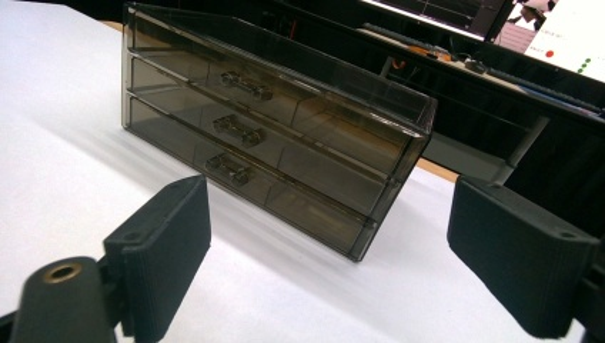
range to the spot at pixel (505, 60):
144.0 cm
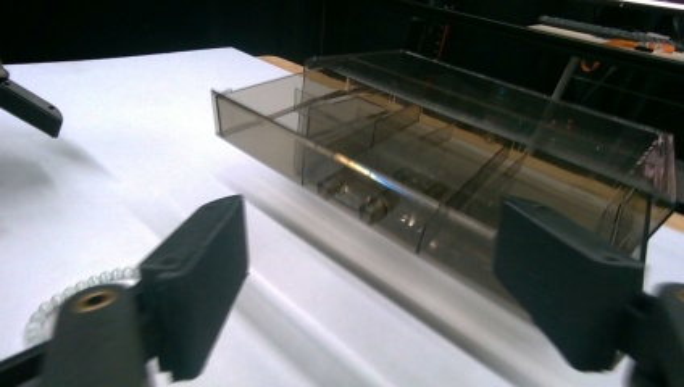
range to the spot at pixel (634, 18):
128.0 cm
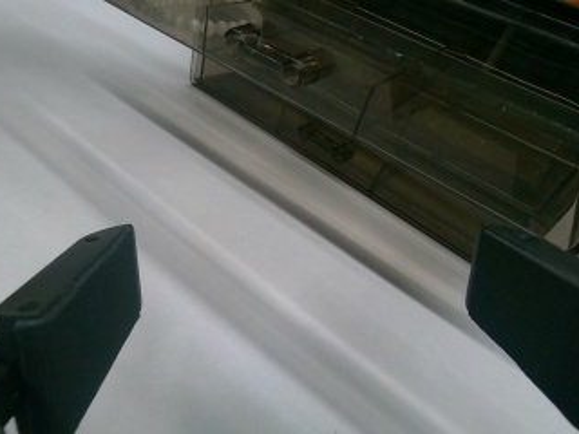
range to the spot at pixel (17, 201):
15.6 cm
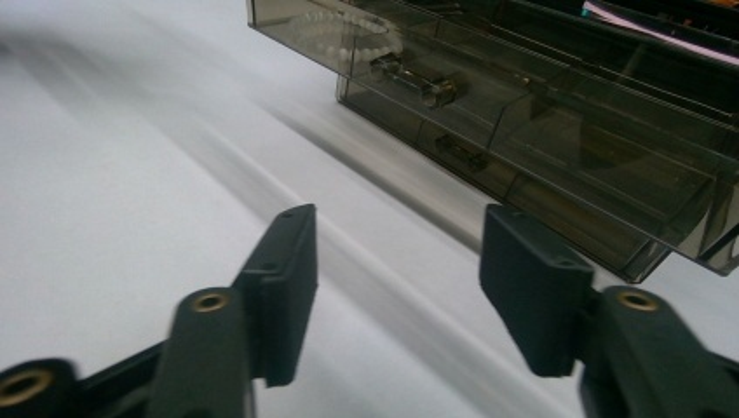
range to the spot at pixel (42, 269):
14.4 cm
